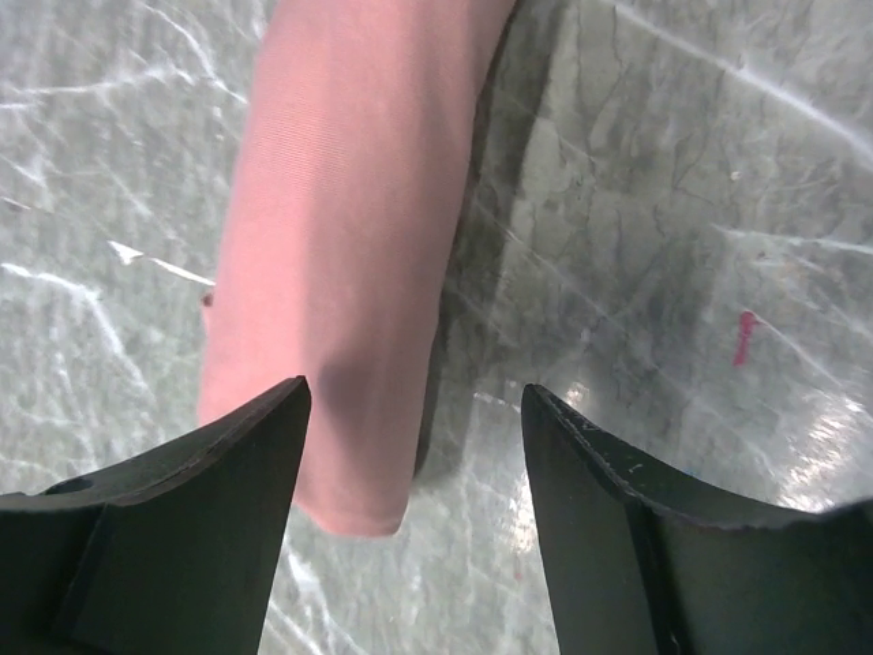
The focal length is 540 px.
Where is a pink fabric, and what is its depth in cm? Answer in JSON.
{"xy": [352, 163], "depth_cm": 15.3}
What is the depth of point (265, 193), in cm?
16.5
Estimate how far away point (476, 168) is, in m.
0.193
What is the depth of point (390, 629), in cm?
22.5
